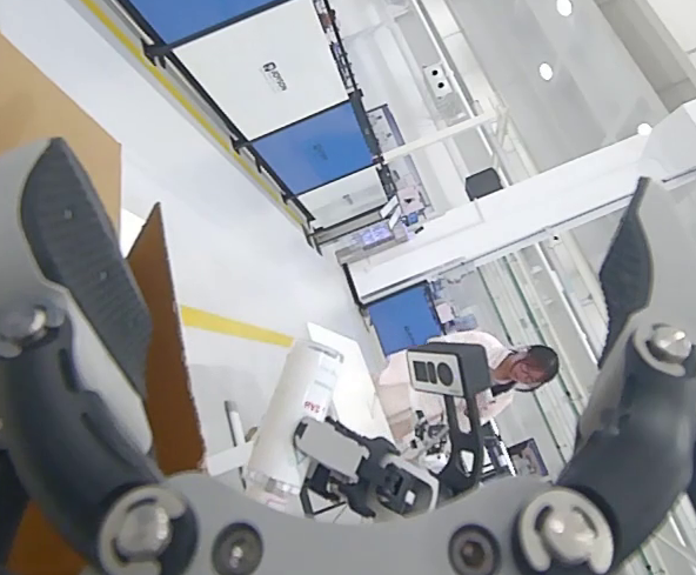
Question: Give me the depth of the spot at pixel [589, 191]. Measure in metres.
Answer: 5.233 m

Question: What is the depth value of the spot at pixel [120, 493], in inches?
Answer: 2.9 in

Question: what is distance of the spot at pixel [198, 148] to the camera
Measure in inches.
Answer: 137.6 in

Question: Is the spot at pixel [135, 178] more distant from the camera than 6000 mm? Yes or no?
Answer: no

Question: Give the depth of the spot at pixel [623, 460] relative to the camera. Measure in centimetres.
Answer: 7.5 cm

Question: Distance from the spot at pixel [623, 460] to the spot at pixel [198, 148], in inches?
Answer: 144.4 in

